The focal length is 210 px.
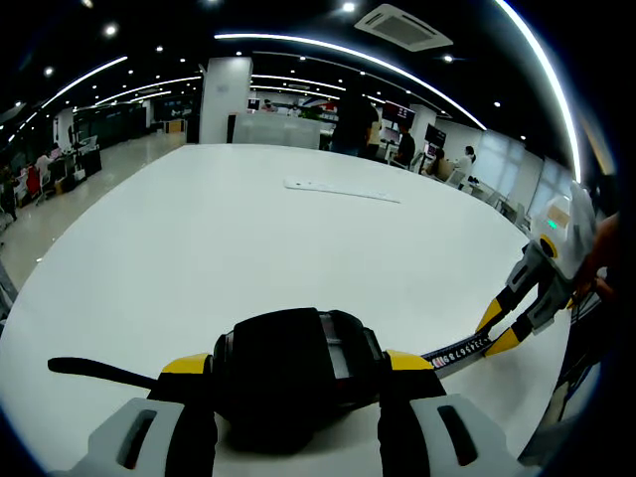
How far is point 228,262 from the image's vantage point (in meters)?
0.222

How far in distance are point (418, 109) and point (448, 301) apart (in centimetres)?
761.6

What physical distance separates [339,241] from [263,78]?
7046 mm

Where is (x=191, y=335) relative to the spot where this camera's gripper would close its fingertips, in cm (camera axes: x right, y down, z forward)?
(-9.8, 0.9, 3.0)

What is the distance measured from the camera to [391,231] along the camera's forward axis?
0.355 meters

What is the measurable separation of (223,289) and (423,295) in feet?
0.755

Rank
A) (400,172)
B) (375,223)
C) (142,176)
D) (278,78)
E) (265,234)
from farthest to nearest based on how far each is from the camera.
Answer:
(278,78)
(400,172)
(142,176)
(375,223)
(265,234)

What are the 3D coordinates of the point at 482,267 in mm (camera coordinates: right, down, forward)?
(358, 31, 319)

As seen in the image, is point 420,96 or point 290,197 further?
point 420,96

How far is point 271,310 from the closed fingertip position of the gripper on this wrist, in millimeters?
76

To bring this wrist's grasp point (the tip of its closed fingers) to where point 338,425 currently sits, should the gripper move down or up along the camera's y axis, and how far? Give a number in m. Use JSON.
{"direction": "down", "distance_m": 0.060}

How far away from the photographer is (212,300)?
0.178m

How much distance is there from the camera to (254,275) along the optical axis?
0.214m

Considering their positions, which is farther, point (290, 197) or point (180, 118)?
point (180, 118)

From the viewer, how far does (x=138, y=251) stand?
0.205 m

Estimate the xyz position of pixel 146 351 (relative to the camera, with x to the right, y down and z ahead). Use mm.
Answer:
(-129, 80, 120)

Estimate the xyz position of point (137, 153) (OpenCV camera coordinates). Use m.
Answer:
(-3.792, -2.223, 3.201)

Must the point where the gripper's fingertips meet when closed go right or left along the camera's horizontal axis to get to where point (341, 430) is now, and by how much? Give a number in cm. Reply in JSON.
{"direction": "right", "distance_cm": 2.0}

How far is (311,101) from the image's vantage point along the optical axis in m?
5.370

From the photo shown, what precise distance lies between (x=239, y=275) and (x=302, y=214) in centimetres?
17.3

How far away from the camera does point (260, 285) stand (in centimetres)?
20.5

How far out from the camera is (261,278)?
0.699 feet

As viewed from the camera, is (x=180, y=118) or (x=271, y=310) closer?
(x=271, y=310)

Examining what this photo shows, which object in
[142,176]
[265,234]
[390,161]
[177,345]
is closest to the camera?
[177,345]

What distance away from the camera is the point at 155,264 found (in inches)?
7.72

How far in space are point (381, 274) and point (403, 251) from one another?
8.4cm

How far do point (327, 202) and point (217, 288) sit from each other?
0.285 metres
